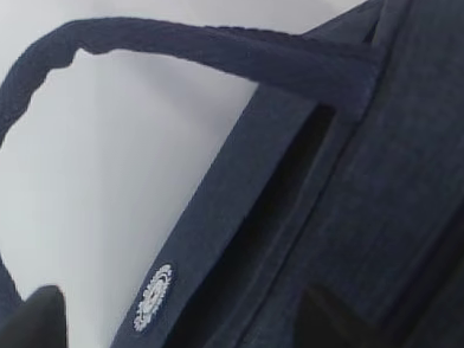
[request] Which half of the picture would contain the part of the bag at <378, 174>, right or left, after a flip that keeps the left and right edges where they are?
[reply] right
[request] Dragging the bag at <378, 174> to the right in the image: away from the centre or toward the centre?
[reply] away from the centre
